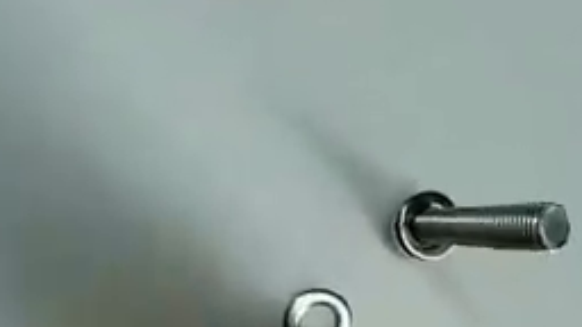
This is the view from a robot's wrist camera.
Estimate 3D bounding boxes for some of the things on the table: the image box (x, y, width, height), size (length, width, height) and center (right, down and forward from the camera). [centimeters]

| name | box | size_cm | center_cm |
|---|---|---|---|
| silver metal bolt | [393, 191, 178, 70] | [1.9, 1.4, 6.1] | [4.1, 1.6, 10.8] |

